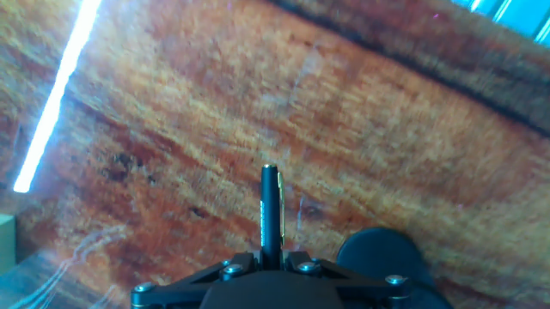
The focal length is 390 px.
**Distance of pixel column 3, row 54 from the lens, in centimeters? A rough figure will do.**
37 cm

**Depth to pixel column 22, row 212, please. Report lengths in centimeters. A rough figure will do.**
41 cm

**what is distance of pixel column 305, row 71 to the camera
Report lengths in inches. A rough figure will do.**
14 in

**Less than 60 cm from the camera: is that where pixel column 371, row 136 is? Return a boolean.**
true

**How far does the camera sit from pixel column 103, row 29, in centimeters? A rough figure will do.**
35 cm

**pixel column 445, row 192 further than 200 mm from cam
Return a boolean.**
true

